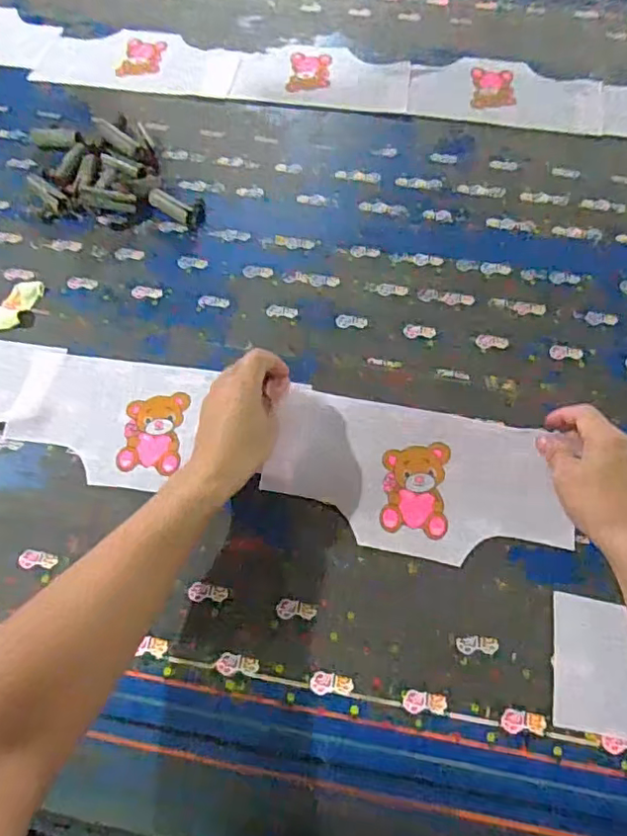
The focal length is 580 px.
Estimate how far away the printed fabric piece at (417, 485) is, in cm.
52.9
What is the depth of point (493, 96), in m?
0.80
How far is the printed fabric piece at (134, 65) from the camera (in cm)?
84.9
